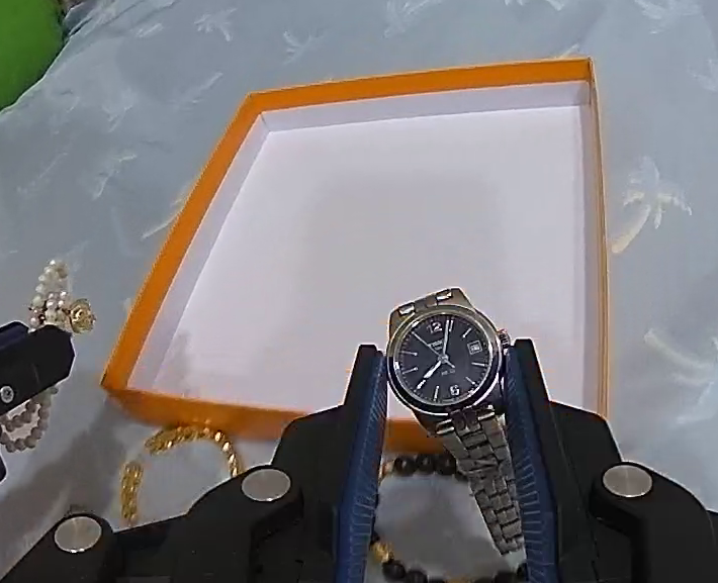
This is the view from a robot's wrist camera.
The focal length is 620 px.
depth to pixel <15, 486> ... 278 millimeters
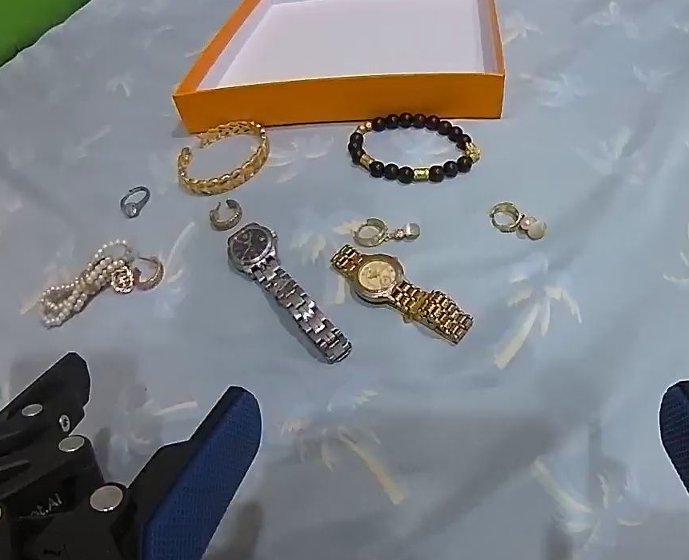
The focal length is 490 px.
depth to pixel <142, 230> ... 270 millimeters
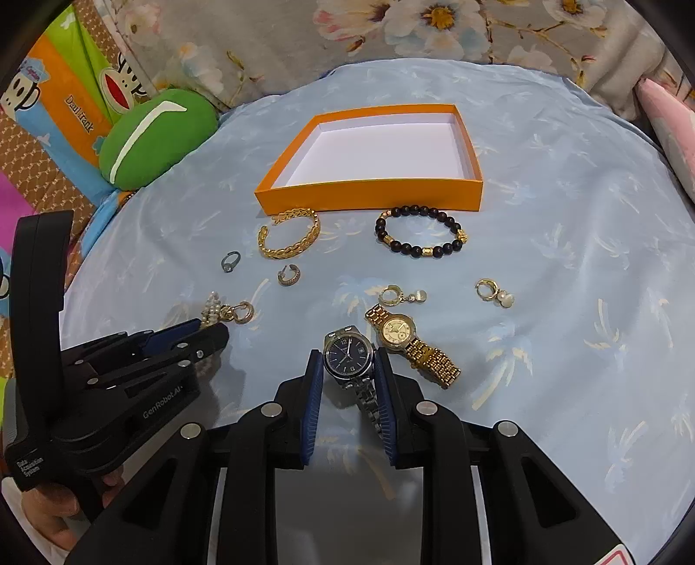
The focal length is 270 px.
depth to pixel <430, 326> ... 159 millimeters
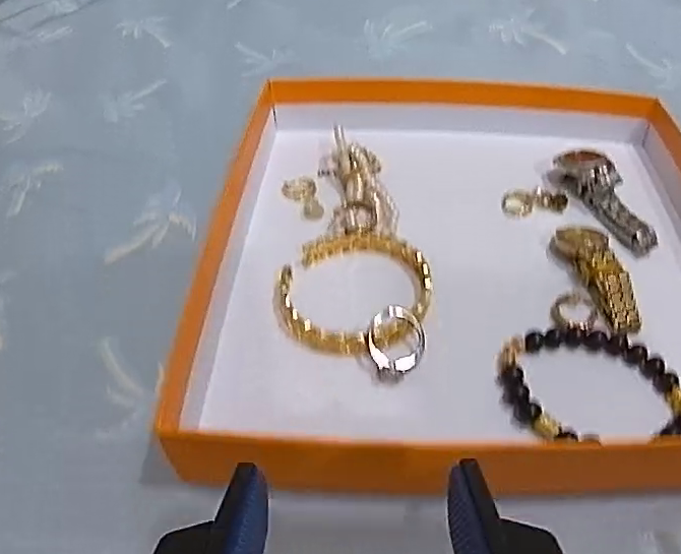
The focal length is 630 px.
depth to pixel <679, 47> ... 371 millimeters
